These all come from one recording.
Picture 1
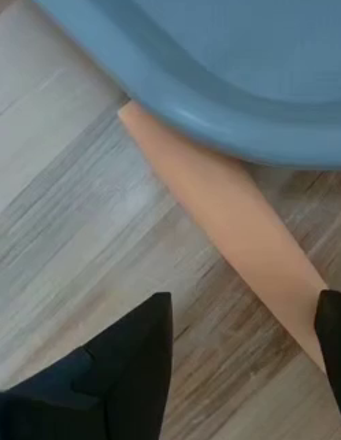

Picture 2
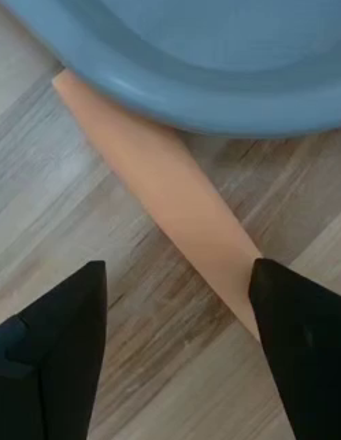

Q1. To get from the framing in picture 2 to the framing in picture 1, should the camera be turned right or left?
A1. Left.

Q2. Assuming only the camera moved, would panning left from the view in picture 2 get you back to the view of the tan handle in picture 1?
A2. Yes.

